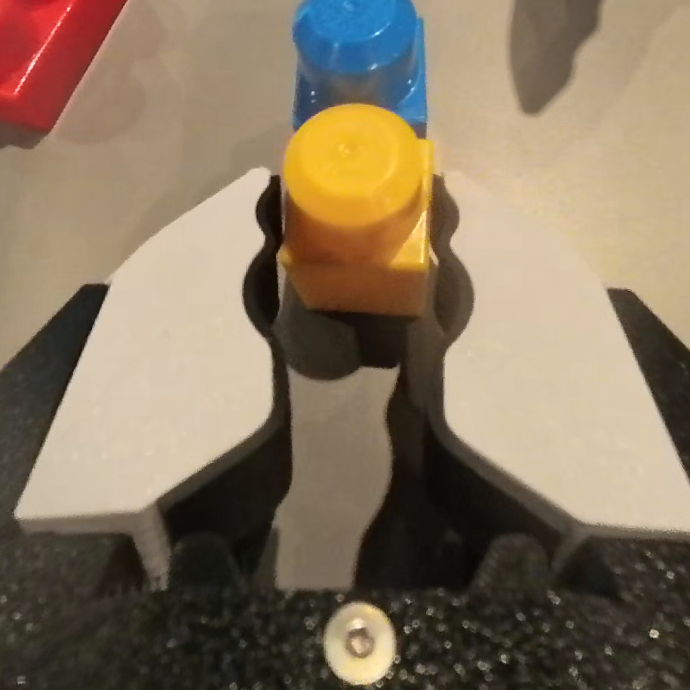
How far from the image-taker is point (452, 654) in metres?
0.055

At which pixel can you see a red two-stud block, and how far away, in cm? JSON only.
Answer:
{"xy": [25, 18], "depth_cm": 16.1}

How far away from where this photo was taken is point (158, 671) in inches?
2.15

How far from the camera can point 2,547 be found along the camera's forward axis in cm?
6.6

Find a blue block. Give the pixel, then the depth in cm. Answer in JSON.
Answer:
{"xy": [358, 53], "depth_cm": 11.8}

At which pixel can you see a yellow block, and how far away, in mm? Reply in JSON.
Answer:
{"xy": [354, 226], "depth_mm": 112}

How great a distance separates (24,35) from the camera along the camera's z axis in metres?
0.161

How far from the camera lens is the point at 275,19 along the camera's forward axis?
0.185 metres
